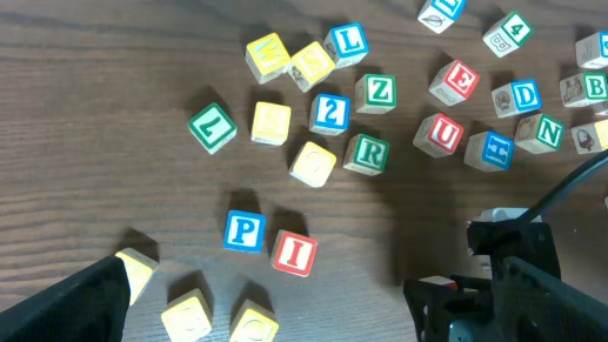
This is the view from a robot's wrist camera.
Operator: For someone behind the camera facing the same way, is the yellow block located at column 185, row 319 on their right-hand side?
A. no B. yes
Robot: A
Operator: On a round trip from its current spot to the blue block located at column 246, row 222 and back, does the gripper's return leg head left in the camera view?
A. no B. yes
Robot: A
